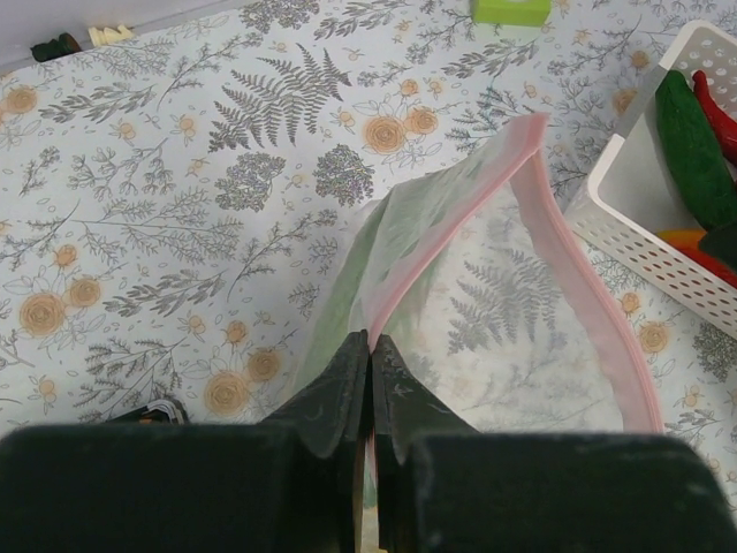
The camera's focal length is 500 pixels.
Input: From where this photo was taken, how far away is the surface at 149,388? Use centimeters. Just the number.
Output: 44.0
Input: Could you estimate how far the surface at 198,294 is from the camera? Use centimeters. Just the number.
Output: 45.7
Input: Length of the straight line joining the surface at 569,213 and the surface at 74,250? Use centimeters. Just the number.
Output: 46.2
Input: Depth reading at the surface at 319,99? Use centimeters. Just the number.
Output: 49.7
Input: i need the depth for the surface at 162,57
Use centimeters. Just the number.
Output: 49.8
